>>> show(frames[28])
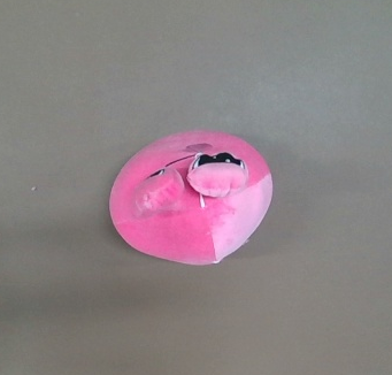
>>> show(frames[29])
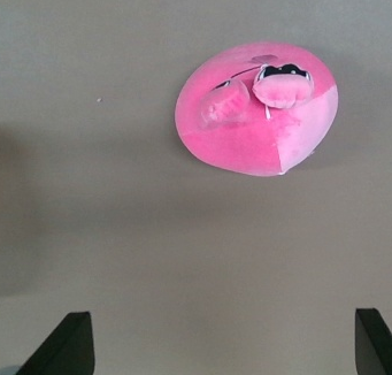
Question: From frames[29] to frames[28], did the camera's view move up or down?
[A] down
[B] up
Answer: B

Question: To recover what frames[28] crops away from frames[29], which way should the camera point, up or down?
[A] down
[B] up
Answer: A

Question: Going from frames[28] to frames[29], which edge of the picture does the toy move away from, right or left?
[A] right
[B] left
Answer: B

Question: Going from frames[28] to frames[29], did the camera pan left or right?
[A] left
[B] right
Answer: A

